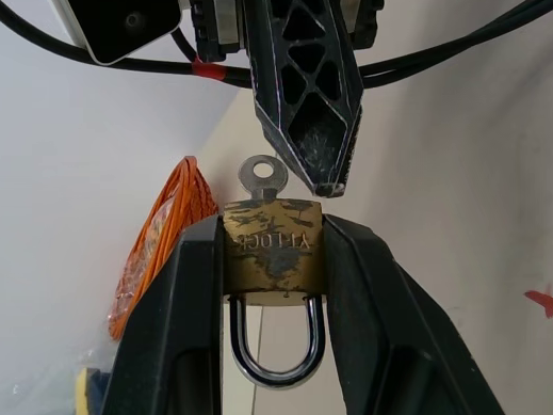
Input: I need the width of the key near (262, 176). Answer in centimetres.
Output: 1.2 cm
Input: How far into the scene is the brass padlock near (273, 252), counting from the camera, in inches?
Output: 3.6 in
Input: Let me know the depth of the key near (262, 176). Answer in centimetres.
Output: 10.7 cm
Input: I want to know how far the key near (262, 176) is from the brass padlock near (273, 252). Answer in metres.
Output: 0.023 m
